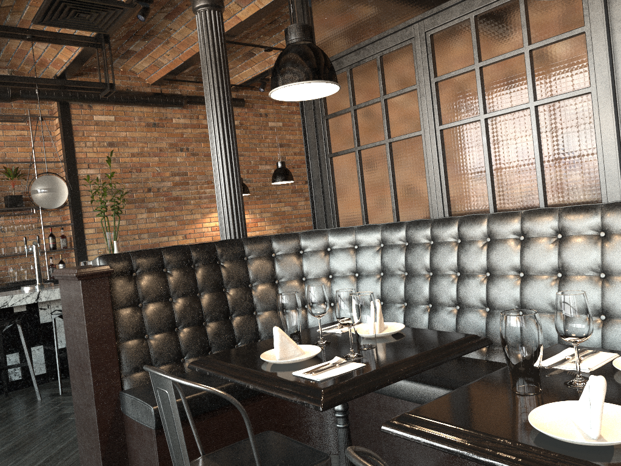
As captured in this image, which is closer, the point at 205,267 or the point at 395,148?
the point at 205,267

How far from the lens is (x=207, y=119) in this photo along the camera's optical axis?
395 centimetres

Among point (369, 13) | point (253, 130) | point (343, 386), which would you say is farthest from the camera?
point (253, 130)

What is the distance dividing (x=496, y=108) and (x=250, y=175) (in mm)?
6020

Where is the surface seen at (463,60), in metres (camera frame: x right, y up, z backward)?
(0.92, 1.04, -3.24)

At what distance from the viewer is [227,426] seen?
8.84 ft

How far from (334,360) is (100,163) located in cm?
629

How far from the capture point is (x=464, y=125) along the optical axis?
10.8 feet

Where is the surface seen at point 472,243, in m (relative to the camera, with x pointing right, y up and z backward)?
(0.83, -0.05, -2.76)

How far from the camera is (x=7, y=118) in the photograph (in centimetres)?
681

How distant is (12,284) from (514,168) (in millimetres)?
5979

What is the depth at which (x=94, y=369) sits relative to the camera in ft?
8.89

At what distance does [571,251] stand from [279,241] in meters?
1.74

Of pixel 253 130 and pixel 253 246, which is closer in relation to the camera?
pixel 253 246

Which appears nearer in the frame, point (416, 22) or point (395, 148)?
point (416, 22)

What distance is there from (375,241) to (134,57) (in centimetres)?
527

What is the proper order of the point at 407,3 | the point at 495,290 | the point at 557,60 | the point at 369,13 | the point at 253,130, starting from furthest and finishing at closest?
the point at 253,130 → the point at 369,13 → the point at 407,3 → the point at 557,60 → the point at 495,290

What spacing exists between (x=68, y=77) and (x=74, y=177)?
130cm

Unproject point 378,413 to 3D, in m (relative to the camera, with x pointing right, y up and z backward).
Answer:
(0.33, -0.89, -2.64)

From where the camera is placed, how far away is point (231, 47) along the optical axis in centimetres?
715

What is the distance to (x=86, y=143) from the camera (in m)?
7.19

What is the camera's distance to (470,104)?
10.6ft

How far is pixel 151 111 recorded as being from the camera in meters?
7.77
